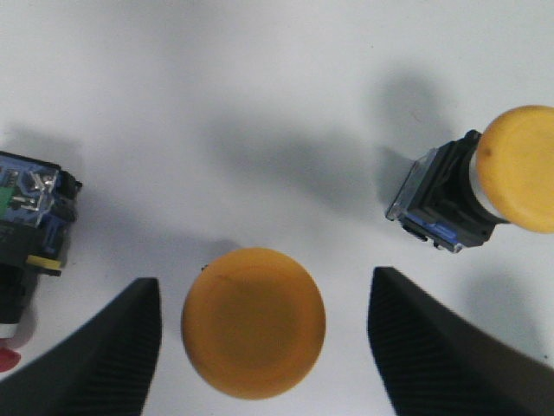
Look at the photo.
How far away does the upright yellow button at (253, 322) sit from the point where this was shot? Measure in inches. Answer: 4.6 in, roughly.
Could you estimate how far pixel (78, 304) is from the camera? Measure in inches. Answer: Somewhere near 7.4 in.
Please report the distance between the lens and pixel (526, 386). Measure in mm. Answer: Maybe 65 mm.
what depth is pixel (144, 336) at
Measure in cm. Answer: 10.1 cm from the camera.
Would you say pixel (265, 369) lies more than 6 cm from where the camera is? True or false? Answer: true
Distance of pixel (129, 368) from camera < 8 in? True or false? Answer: true
